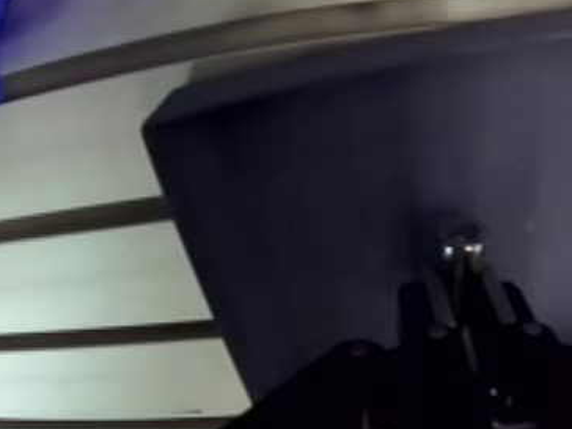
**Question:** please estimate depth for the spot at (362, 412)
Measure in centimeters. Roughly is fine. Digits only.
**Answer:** 12

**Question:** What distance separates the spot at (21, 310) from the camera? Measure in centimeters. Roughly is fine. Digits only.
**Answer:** 22

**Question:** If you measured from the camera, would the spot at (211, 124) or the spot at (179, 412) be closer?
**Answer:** spot at (211, 124)

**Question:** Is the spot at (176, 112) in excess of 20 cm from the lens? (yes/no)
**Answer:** no

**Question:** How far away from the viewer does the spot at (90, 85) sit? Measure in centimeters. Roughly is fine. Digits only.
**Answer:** 18

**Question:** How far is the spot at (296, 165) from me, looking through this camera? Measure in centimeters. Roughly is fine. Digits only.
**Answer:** 17

